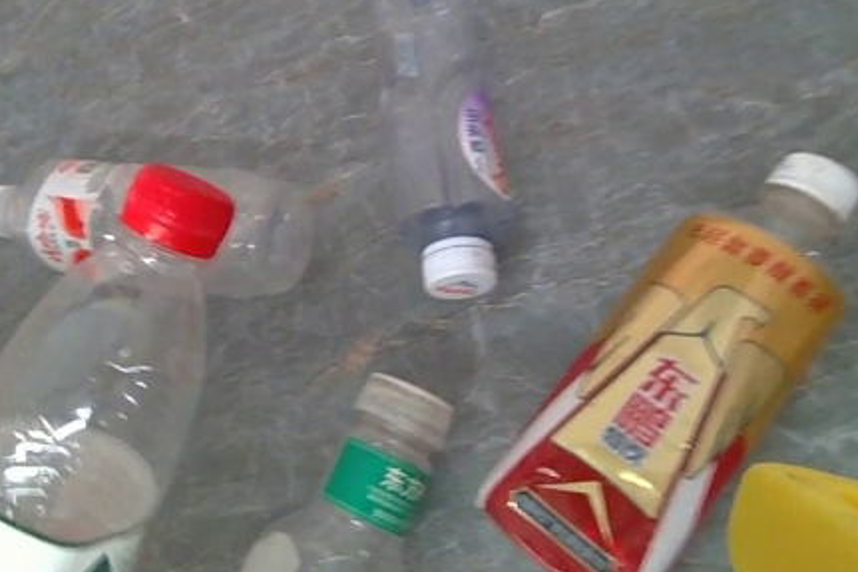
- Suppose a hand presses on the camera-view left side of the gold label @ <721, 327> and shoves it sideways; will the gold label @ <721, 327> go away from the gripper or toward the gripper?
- Away from the gripper
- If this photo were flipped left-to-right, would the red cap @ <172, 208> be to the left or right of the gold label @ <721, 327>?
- Right
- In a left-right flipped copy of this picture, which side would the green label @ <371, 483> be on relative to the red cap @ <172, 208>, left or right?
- Left
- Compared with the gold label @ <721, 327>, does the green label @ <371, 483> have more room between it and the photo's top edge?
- Yes
